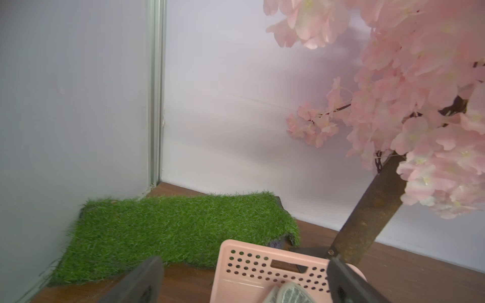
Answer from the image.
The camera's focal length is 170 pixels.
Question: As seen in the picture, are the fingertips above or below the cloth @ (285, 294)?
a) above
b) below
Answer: a) above

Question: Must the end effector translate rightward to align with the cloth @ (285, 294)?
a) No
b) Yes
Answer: b) Yes

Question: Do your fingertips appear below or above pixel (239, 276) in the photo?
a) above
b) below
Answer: a) above

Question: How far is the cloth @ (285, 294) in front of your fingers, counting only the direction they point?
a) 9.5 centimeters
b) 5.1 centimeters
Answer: a) 9.5 centimeters

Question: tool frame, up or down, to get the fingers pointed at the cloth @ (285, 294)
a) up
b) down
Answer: b) down

